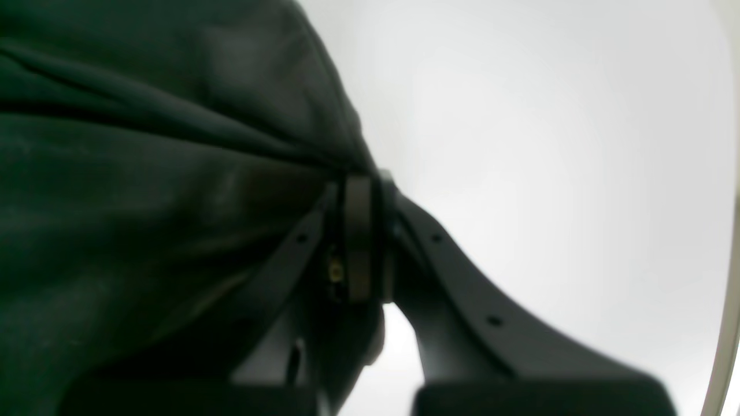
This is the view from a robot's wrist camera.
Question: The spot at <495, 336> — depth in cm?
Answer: 5.4 cm

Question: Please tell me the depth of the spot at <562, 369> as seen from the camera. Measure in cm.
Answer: 4.8 cm

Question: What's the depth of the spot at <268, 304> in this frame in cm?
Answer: 6.4 cm

